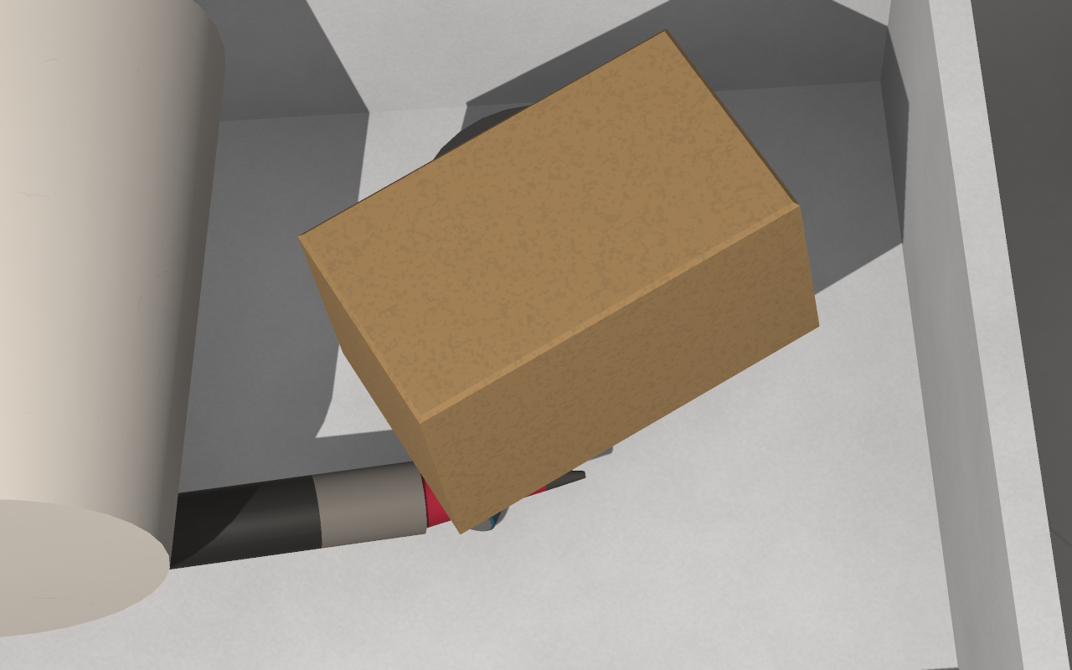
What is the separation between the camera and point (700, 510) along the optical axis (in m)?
0.677

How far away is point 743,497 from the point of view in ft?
2.224

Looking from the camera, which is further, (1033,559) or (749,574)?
(749,574)

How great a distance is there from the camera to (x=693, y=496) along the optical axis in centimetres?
67.8

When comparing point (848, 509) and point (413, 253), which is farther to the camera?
point (848, 509)

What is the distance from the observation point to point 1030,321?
699 millimetres

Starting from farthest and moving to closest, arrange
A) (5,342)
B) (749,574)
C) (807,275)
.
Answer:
(749,574), (807,275), (5,342)

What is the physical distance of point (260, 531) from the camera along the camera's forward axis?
650 millimetres

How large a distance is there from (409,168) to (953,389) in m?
0.127

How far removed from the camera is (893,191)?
709mm

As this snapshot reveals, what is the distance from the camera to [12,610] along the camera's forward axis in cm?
62.2

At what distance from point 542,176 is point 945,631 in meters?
0.118

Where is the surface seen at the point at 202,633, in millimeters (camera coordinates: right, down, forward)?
(-60, 54, 666)

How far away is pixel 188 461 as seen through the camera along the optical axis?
68.2cm

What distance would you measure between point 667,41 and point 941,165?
0.054 meters

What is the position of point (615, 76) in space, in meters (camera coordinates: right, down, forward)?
(0.013, -0.044, 0.626)

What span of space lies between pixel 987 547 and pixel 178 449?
0.446 feet
